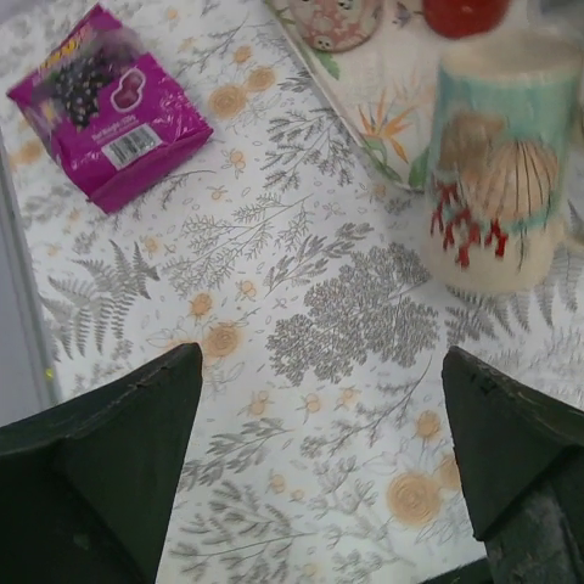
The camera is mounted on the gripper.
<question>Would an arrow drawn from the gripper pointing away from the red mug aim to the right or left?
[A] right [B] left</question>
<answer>[B] left</answer>
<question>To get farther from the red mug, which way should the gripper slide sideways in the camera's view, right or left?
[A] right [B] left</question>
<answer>[B] left</answer>
